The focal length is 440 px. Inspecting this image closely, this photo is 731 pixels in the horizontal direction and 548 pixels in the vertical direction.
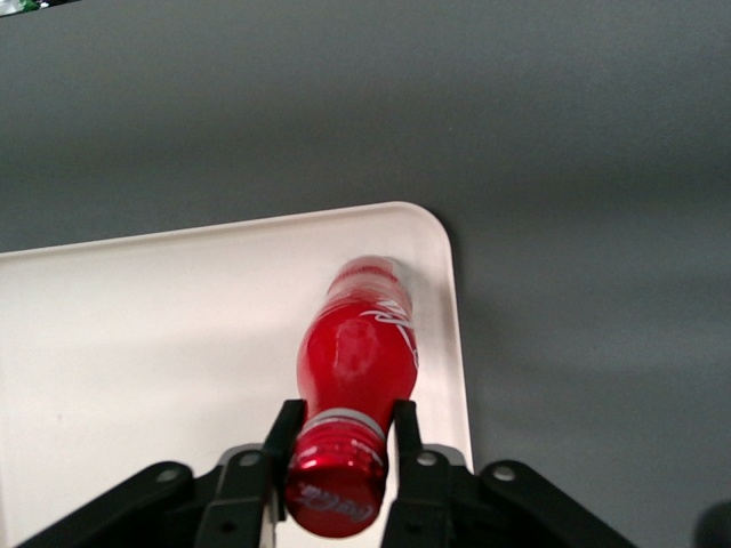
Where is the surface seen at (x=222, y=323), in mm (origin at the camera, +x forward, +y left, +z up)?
(314, 106, -35)

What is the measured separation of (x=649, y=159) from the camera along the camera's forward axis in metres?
0.279

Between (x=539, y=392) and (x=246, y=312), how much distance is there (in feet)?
0.681

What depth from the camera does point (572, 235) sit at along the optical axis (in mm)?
286

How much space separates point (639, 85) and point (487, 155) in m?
0.104

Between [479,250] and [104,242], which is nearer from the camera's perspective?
[479,250]

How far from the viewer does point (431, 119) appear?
11.59 inches

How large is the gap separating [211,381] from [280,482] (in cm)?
21.9

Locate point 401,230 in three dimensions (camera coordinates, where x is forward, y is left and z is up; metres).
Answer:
(0.296, -0.021, 0.030)

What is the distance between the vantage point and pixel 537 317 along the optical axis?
0.950ft

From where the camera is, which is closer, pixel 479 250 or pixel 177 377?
pixel 479 250

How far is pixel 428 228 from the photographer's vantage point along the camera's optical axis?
0.965ft

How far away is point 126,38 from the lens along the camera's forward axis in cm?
31.9

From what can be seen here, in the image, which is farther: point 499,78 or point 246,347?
point 246,347

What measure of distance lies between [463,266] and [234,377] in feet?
0.585

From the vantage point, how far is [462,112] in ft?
0.958

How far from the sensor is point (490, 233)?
0.292 meters

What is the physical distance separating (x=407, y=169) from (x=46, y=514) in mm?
376

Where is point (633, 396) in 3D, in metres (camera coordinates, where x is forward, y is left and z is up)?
(0.284, -0.171, -0.080)

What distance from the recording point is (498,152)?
290 millimetres

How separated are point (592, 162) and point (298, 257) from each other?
0.204 metres
